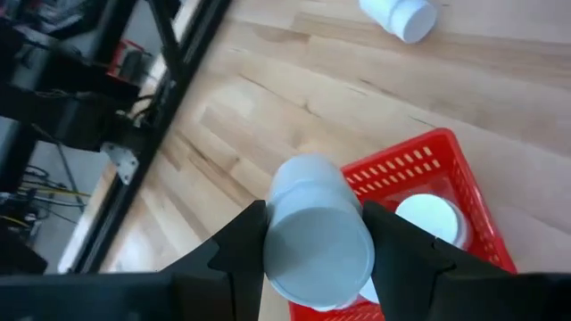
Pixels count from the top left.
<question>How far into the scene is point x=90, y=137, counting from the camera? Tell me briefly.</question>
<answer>Estimated at 17.4 inches.</answer>
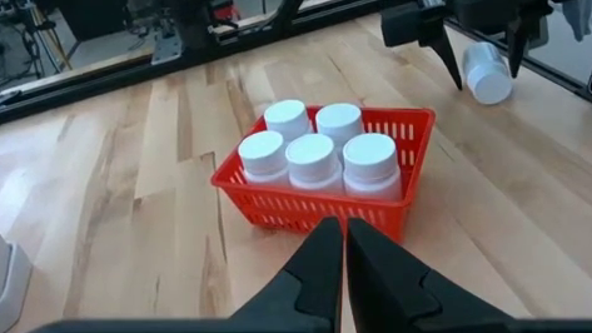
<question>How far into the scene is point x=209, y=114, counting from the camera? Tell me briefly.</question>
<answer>Estimated at 20.8 inches.</answer>
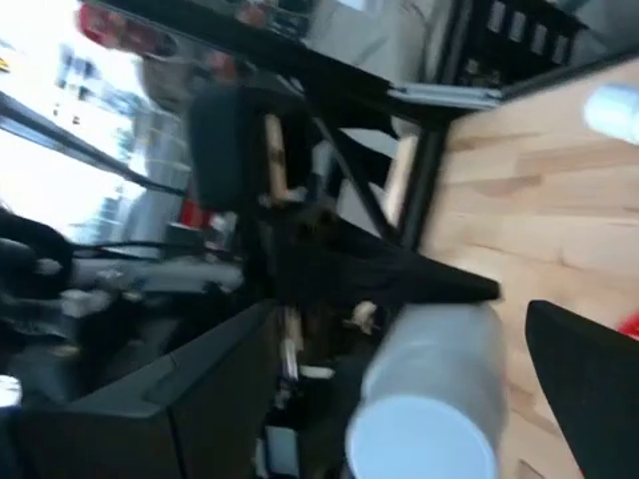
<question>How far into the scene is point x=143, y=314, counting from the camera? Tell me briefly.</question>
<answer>Estimated at 5.4 inches.</answer>
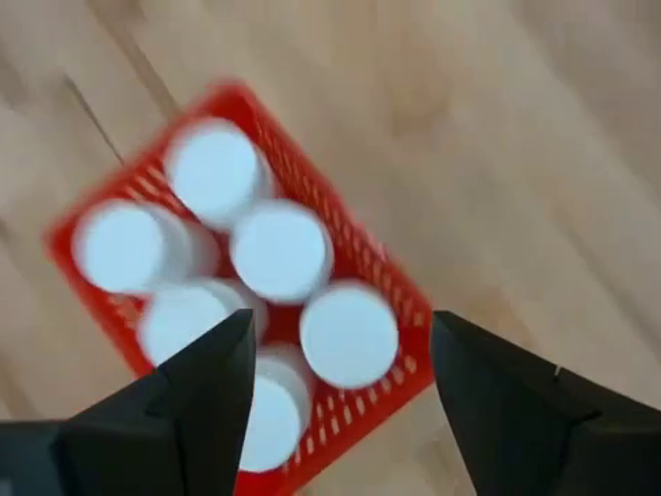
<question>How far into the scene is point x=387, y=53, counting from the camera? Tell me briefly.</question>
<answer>Estimated at 9.5 inches.</answer>
